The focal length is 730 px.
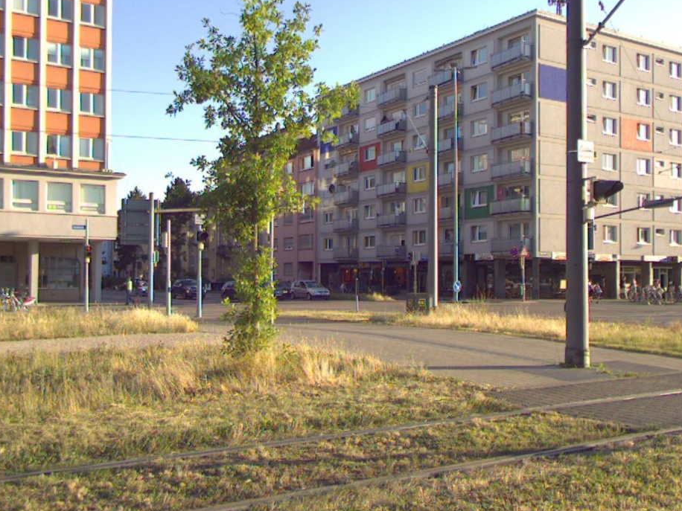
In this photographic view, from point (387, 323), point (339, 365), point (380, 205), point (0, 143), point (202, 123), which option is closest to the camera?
point (202, 123)

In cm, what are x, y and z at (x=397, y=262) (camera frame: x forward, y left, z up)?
(7751, -573, -72)

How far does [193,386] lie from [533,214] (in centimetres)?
5011

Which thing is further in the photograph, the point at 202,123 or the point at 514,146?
the point at 514,146

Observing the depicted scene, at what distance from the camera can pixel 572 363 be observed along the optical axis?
11961mm

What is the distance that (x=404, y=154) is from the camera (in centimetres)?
6858

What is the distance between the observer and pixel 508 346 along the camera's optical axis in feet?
45.6

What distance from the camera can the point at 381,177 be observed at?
71885mm

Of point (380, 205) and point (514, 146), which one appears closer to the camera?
point (514, 146)

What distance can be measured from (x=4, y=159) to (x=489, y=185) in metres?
36.2

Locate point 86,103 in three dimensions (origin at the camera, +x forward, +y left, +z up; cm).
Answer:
(4630, 1644, 948)

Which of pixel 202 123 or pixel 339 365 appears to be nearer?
pixel 202 123

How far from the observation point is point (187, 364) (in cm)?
1094

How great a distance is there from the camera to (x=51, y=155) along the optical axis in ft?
145

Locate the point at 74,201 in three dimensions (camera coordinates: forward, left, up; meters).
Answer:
(45.23, 16.86, 3.31)

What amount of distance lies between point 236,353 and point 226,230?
5.44 ft

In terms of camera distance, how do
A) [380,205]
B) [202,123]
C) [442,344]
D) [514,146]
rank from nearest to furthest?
1. [202,123]
2. [442,344]
3. [514,146]
4. [380,205]

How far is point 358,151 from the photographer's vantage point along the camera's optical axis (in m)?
74.4

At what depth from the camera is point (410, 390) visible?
9052 millimetres

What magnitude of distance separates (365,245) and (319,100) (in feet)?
207

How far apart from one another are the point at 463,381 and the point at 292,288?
4614 centimetres

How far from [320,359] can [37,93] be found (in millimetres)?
40133

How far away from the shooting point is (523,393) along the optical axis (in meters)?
9.36
